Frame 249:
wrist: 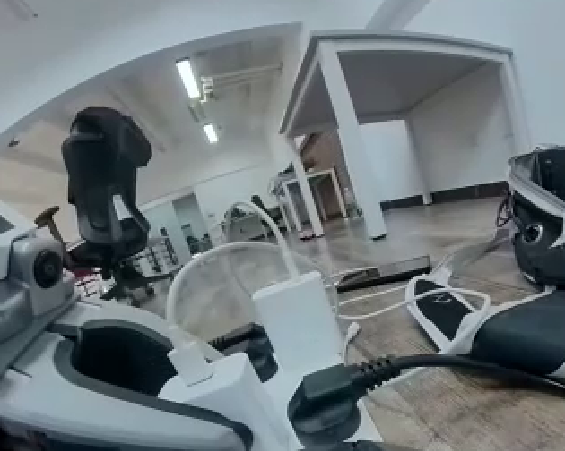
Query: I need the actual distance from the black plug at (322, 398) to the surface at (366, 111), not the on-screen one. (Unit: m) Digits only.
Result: 1.99
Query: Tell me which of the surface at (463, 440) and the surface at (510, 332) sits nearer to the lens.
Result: surface at (463, 440)
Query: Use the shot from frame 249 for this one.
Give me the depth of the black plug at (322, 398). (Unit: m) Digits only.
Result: 0.11
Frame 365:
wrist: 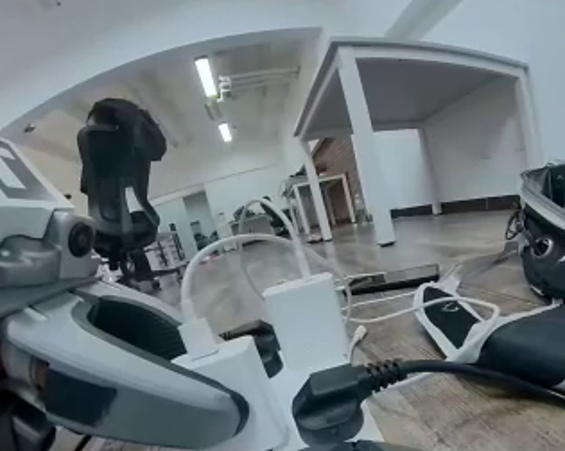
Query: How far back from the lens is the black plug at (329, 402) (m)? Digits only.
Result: 0.11
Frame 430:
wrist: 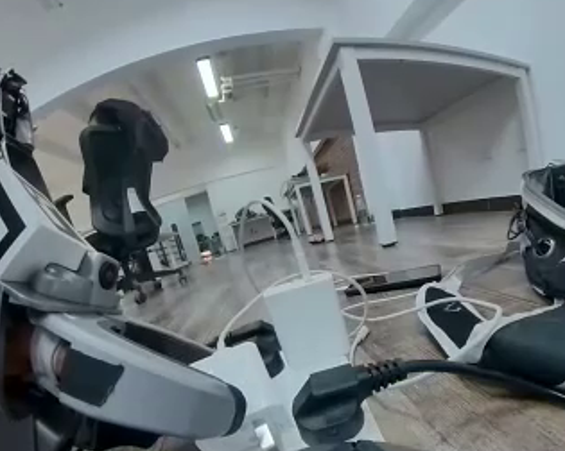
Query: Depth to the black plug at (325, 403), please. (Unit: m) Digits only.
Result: 0.11
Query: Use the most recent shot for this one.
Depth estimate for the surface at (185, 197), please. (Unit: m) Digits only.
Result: 6.46
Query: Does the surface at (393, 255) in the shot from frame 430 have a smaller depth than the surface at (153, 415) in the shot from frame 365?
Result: no
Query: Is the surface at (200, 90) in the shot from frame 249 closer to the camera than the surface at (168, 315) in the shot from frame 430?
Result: no
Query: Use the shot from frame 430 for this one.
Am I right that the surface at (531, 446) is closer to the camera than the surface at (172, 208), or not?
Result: yes
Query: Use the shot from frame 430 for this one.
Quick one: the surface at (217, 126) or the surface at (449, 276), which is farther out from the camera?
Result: surface at (217, 126)
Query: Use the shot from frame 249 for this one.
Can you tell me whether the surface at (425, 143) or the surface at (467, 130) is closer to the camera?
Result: surface at (467, 130)
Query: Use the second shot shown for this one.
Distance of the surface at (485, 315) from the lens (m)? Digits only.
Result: 0.20
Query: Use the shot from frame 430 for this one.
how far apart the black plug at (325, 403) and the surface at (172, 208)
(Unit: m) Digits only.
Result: 6.86
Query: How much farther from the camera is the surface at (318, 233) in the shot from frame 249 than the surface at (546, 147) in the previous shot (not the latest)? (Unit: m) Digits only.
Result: 0.92
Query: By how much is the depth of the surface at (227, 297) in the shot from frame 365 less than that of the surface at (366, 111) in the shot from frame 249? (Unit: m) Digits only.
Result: 1.04
